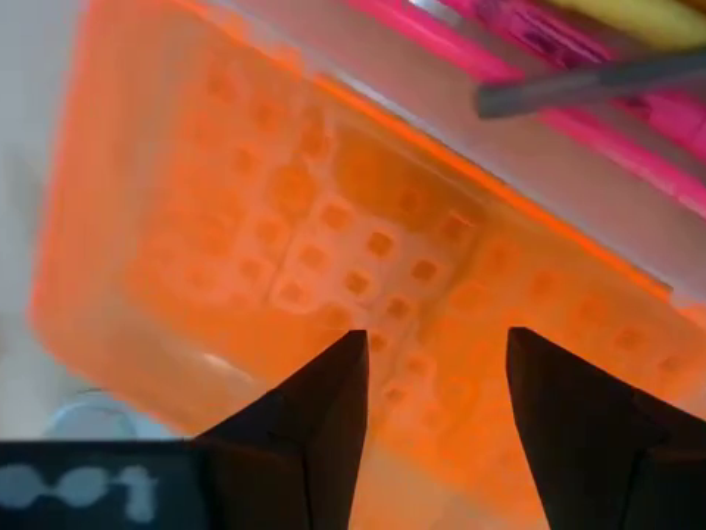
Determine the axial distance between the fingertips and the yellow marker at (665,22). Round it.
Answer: Roughly 2 centimeters.
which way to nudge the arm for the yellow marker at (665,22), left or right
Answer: Right.
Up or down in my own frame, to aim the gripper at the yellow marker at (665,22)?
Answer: Up.
